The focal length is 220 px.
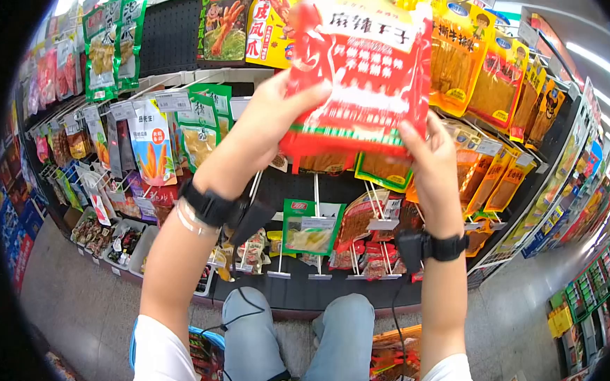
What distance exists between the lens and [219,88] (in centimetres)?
46.1

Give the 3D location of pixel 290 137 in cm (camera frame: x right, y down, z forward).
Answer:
(-1.6, -5.6, 22.7)

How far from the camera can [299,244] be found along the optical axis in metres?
0.71

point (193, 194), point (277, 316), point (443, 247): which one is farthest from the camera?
point (277, 316)

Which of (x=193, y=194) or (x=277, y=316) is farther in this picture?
(x=277, y=316)

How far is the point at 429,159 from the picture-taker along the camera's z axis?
203mm

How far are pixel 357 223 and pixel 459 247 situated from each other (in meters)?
0.54

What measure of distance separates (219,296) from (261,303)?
41.1 cm

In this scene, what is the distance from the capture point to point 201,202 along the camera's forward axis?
197 millimetres

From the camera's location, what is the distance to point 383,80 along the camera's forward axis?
0.673ft

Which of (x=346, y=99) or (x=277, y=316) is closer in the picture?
(x=346, y=99)

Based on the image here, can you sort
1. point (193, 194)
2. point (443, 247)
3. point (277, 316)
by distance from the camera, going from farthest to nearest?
point (277, 316), point (443, 247), point (193, 194)

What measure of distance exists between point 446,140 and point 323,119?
14.9 centimetres

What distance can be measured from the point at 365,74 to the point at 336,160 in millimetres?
403

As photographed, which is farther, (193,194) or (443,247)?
(443,247)

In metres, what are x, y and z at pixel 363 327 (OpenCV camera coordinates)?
(0.149, 0.372, 0.483)

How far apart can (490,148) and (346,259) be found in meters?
0.72

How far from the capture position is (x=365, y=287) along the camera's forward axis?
95.4cm

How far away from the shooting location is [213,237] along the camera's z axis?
0.746ft

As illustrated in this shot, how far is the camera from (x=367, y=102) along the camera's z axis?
0.692ft

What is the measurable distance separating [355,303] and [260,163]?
520 mm

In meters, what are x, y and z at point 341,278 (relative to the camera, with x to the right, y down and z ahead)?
(0.168, 0.425, 0.973)

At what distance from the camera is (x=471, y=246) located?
69.0cm
